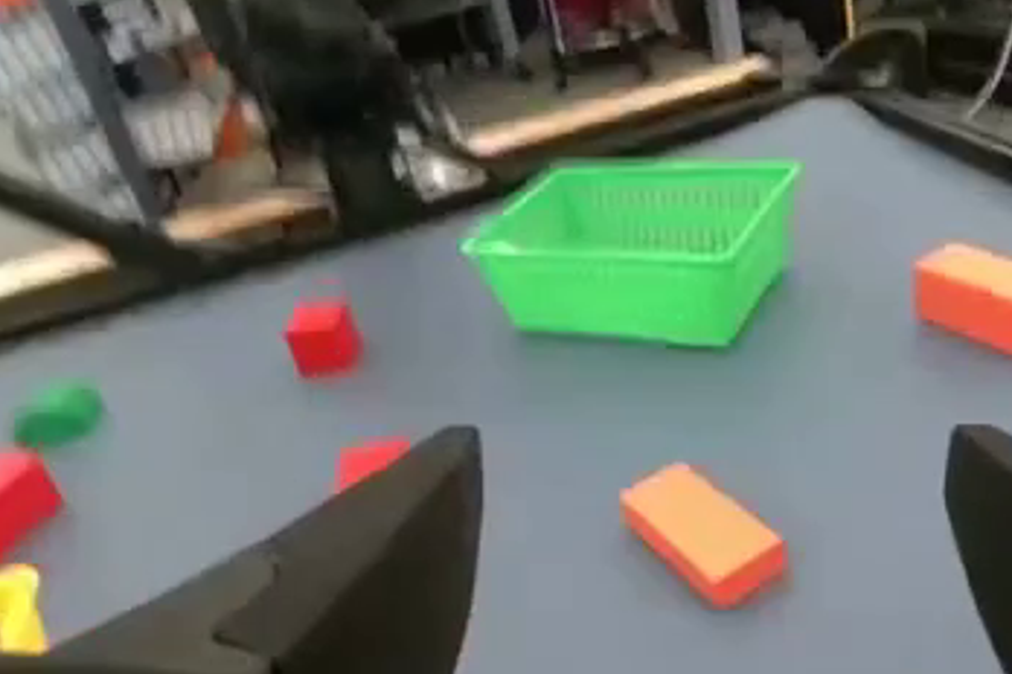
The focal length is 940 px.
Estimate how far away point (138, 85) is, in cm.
271.2
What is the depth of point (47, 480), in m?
0.43
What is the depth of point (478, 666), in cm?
30.5
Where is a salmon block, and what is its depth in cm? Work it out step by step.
Pixel: (713, 541)
Edge pixels: (671, 565), (734, 502)
Size in pixels = √((734 - 671)² + (565 - 502)²) = 89 px
Physical size ≈ 3.1 cm
Distance = focal length · physical size / size in pixels = 940 · 3.1 / 89 = 32.7 cm
